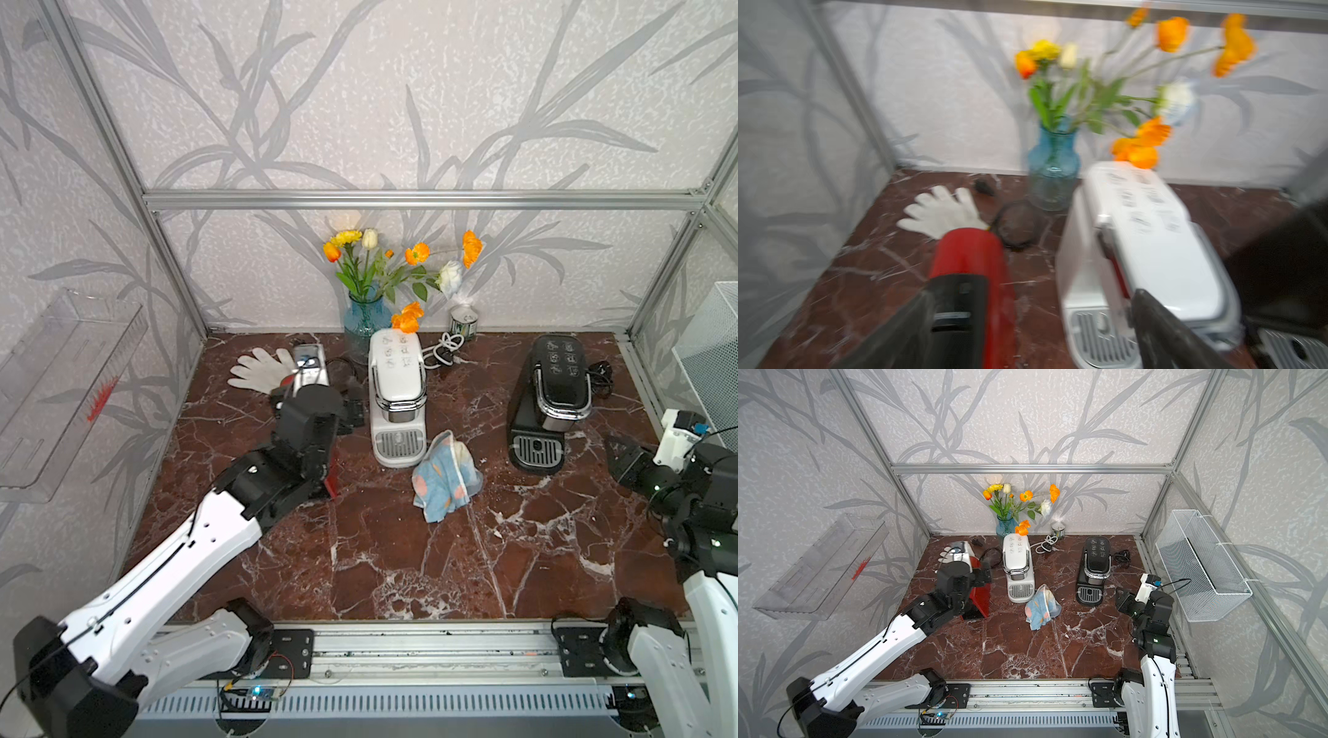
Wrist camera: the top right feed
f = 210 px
Prompt: How far is the red machine seen at (x=971, y=255) beyond where the jaws currently end, along the gripper axis in millimeters? Number only.
Response: 105

Prompt: The red machine seen at (x=971, y=255), left of the hand or right of it?
Response: left

Prompt: Tell me which way, left or right, the TCP should go for the white machine seen at (x=1153, y=243).
Response: right

